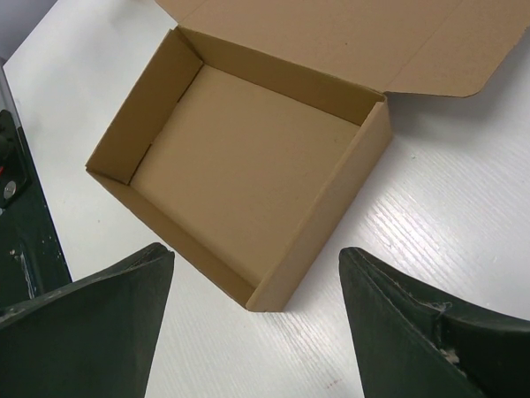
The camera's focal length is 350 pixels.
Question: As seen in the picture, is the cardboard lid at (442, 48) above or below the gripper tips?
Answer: above

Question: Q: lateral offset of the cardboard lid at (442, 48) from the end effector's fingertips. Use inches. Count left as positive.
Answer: -5.3

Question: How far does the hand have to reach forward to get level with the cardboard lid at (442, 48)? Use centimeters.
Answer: 17.0

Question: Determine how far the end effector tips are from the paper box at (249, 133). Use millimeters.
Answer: 241

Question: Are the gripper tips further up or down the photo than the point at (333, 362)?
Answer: up

